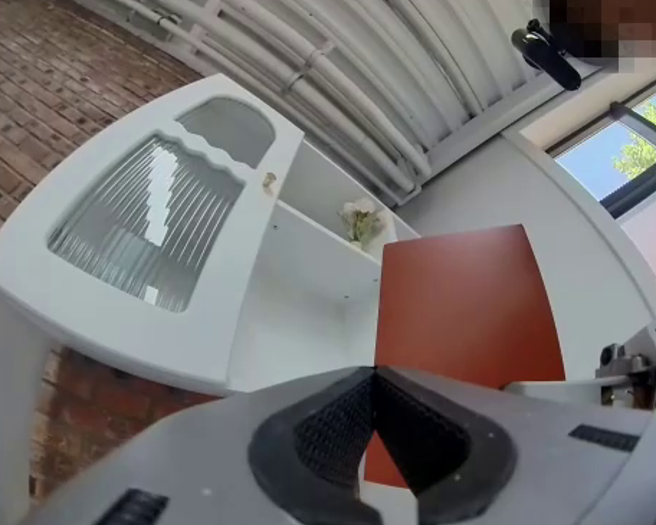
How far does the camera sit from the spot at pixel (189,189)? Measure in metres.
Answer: Maybe 0.303 metres.
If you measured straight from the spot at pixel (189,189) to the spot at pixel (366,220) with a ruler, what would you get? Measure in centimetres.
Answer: Around 53.3 centimetres.
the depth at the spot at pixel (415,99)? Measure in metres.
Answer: Looks like 1.307 metres.
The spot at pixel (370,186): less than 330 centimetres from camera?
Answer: yes
